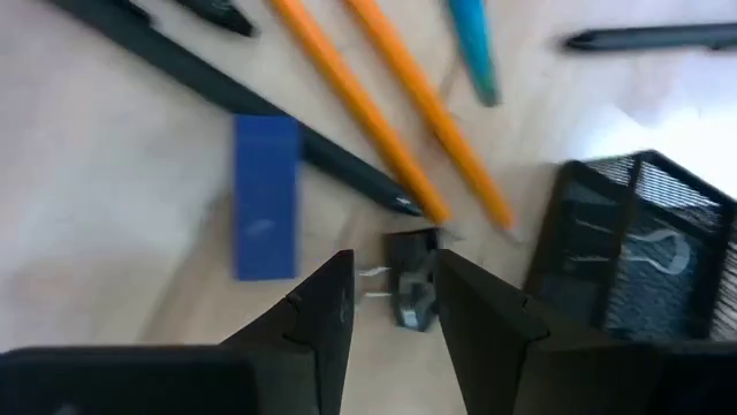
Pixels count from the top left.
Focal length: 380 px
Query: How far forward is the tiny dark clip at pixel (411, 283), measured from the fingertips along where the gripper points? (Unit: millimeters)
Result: 16 mm
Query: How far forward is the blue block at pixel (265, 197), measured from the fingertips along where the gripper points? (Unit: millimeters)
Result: 9 mm
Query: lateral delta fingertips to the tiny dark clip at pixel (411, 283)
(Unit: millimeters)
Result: Right: 4 mm
